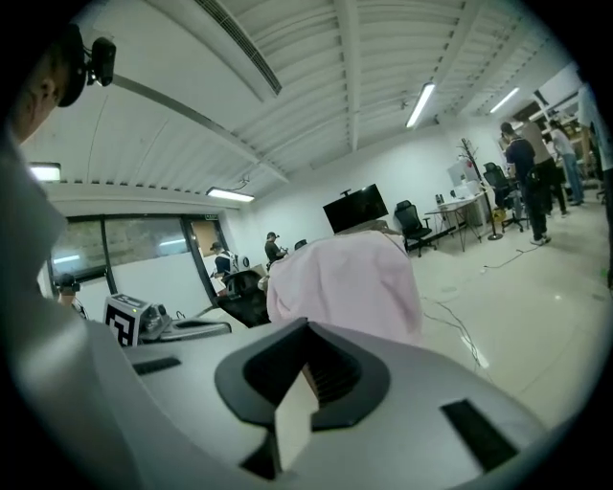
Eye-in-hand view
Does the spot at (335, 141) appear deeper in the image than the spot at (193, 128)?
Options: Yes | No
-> Yes
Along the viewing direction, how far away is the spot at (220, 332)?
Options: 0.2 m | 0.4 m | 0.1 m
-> 0.2 m
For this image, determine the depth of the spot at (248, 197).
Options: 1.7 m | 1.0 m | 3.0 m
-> 3.0 m
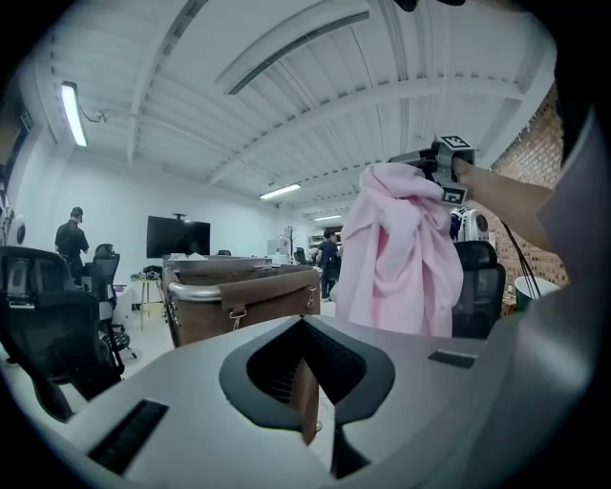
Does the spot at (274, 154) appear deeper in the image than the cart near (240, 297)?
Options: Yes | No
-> Yes
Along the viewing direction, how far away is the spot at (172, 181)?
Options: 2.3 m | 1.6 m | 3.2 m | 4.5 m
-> 2.3 m
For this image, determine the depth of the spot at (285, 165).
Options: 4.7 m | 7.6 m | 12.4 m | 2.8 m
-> 2.8 m
